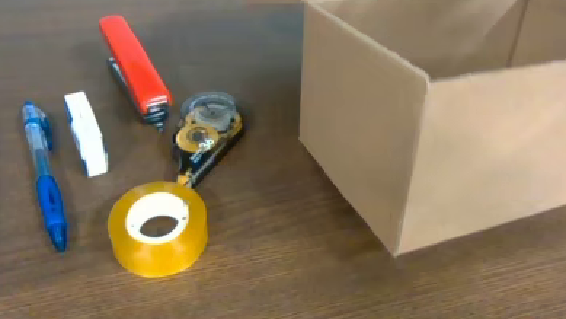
Query: Before I do anything, I need to know how wide the yellow tape roll is.
Result: roughly 51 millimetres
Query: depth of the yellow tape roll
Result: 250 millimetres or so.
Query: Need depth of the blue pen at x=37, y=121 from the camera.
Result: It's roughly 322 millimetres from the lens.
